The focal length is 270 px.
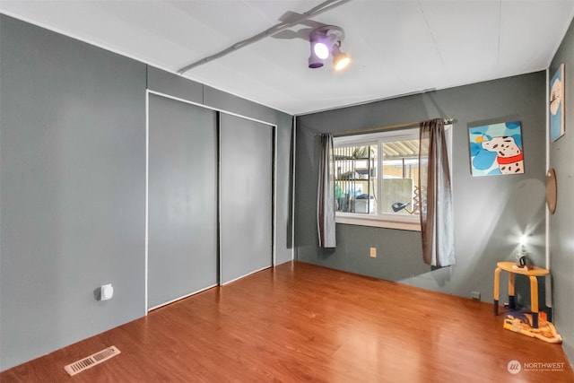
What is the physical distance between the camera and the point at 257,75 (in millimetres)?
2760

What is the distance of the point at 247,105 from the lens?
11.7 ft

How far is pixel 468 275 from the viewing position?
2930mm

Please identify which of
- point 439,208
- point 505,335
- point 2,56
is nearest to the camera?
point 2,56

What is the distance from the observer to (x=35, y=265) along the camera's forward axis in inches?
74.0

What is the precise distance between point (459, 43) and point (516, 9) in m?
0.41

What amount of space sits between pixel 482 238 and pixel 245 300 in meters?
2.63

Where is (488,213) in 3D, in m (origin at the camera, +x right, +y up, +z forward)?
(2.13, -0.23, 2.82)

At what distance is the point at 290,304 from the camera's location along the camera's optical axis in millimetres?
2795

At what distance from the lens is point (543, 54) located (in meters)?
2.24

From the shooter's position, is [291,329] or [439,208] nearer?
[291,329]

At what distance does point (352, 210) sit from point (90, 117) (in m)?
3.18

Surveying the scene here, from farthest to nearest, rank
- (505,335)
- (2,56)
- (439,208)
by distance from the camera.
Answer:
(439,208) > (505,335) > (2,56)

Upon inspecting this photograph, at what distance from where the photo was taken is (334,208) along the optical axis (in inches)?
152

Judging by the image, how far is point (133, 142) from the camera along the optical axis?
7.89ft

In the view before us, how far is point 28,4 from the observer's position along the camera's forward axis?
5.51 ft

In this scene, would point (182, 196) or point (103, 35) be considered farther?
point (182, 196)

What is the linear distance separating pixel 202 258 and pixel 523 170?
348 cm

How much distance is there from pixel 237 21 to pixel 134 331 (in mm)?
2566

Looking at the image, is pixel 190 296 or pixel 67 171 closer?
pixel 67 171

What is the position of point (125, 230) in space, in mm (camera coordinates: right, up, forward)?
(-1428, -340, 2355)

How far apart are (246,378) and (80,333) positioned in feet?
4.65

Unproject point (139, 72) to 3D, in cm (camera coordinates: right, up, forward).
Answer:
(-135, 109, 244)
